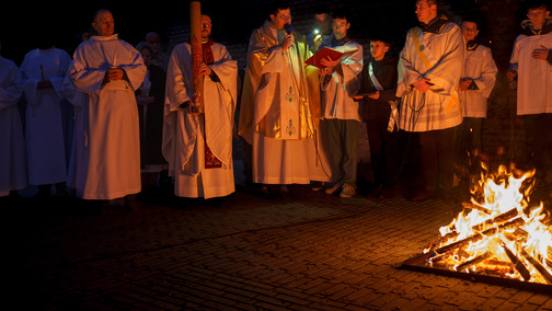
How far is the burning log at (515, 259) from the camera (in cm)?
354.3
